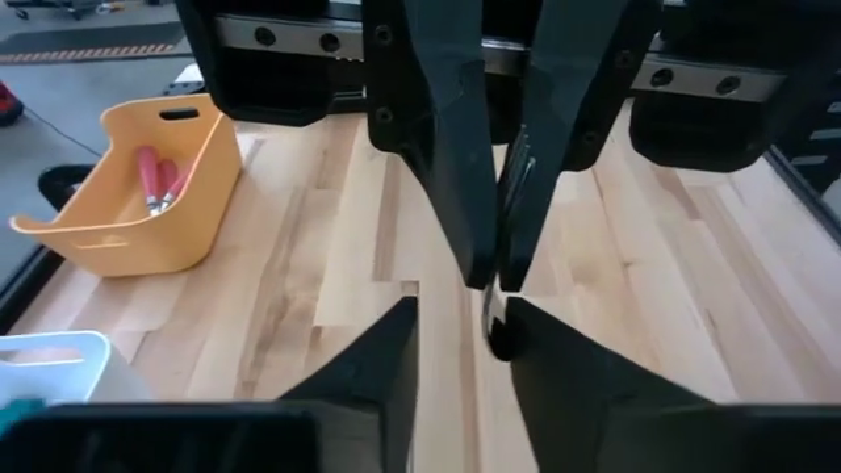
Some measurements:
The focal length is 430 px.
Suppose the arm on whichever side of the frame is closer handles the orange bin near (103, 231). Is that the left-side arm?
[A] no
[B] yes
B
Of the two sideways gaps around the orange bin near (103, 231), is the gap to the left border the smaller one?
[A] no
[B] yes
B
